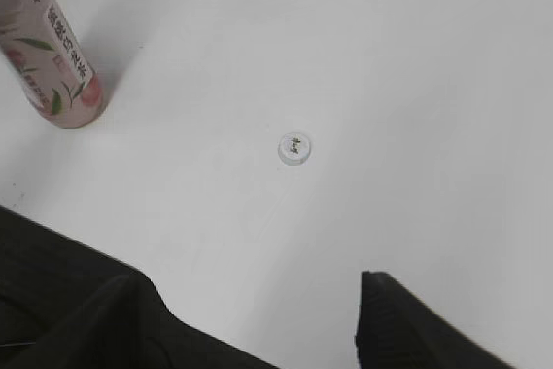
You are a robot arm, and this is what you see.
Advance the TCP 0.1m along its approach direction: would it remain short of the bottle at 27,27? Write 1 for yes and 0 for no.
1
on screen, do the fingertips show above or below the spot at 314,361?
above
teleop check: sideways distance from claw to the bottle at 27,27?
left: 15.1cm
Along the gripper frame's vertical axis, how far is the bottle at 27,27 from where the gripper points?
up: 5.0cm
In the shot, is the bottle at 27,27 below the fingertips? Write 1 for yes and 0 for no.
0
